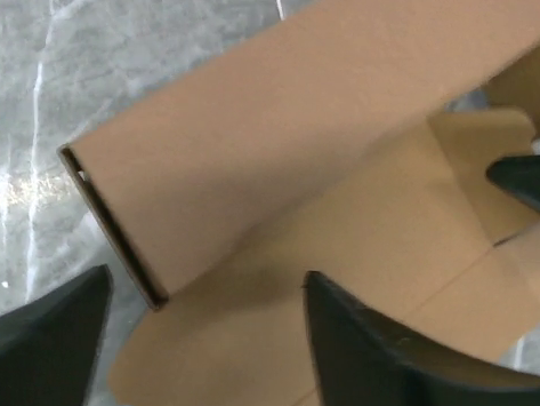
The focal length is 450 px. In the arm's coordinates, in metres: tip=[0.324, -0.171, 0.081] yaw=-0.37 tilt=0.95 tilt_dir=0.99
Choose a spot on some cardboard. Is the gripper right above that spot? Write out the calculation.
Cardboard: at (264, 127)
Where the gripper would land: (173, 266)
Offset right in the picture ≈ 0.009 m
Offset up in the picture ≈ 0.043 m
Picture right, in the arm's axes = (cos(yaw), sin(yaw)) = (cos(-0.37), sin(-0.37)) = (0.932, -0.362)
Picture up, in the arm's axes = (-sin(yaw), cos(yaw)) = (0.362, 0.932)
Move = offset right × picture right + offset up × picture up = 0.009 × (0.932, -0.362) + 0.043 × (0.362, 0.932) = (0.024, 0.037) m
New position = tip + move = (0.324, -0.171) + (0.024, 0.037) = (0.348, -0.134) m
Distance to move = √(0.024² + 0.037²) = 0.044 m
Lined up (within 0.02 m)? 0.044 ≥ 0.02, so no
